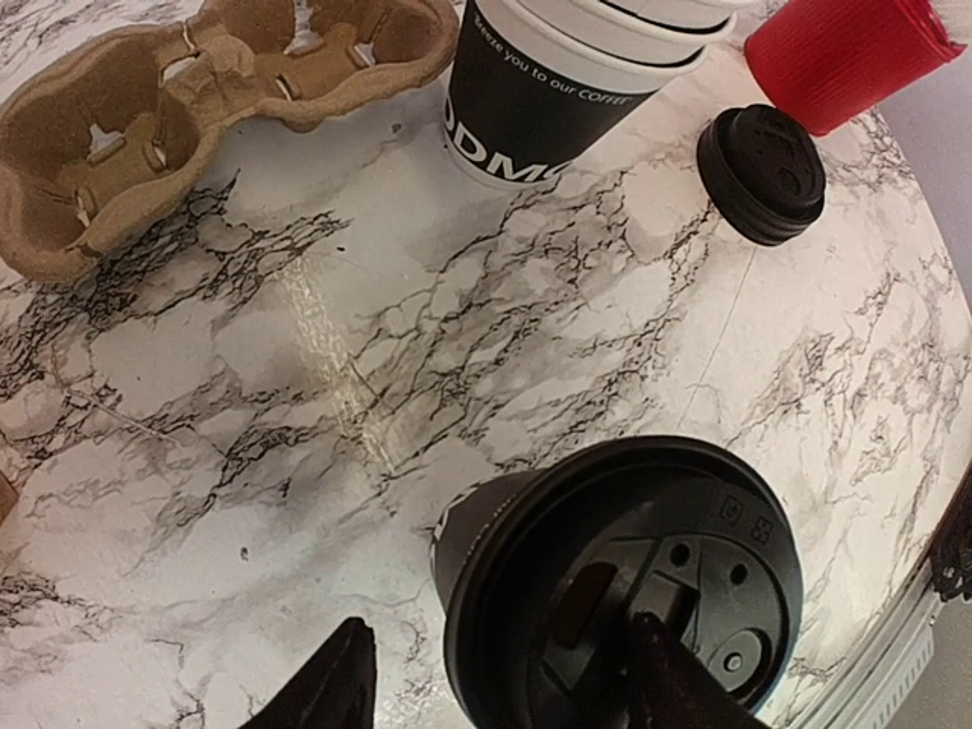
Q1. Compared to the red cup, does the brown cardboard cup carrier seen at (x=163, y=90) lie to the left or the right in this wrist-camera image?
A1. left

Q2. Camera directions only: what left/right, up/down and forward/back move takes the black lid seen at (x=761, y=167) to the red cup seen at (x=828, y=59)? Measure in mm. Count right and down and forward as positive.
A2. (87, -107, 17)

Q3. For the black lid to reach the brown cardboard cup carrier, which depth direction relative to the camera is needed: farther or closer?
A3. closer

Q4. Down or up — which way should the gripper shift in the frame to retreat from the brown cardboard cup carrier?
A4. down

